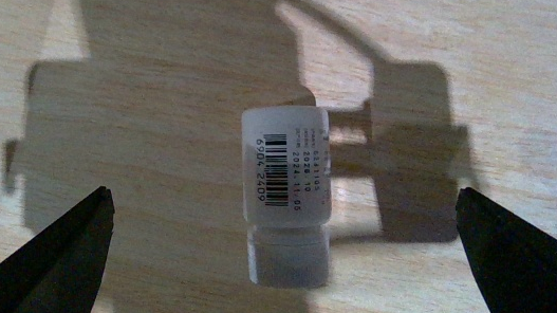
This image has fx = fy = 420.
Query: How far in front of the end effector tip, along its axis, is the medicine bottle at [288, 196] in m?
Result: It's 0.023 metres.
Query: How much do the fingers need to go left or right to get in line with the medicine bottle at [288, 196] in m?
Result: That's 0.004 metres to the right.
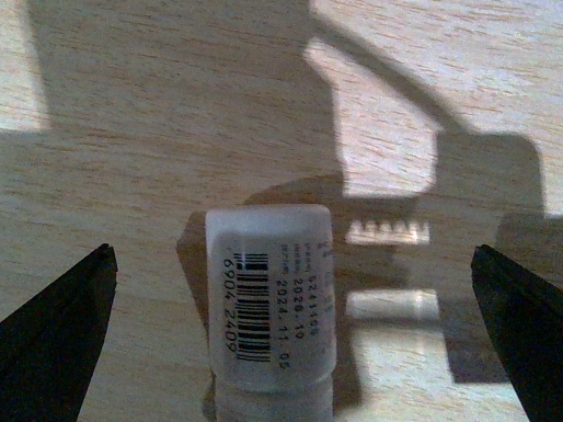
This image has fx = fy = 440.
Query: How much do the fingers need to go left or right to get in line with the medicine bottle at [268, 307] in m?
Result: That's 0.005 metres to the left.
